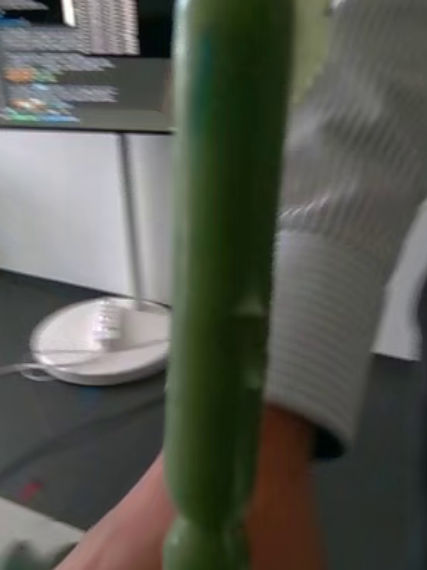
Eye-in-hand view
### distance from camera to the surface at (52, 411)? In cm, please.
Close to 183.3 cm.

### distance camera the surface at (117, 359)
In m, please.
It's about 2.019 m away.

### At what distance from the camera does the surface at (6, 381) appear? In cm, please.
198.0 cm from the camera.

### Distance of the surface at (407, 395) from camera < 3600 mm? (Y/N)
Y

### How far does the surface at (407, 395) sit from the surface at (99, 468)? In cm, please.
approx 100.8 cm

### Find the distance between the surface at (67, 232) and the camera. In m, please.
The depth is 2.495 m.

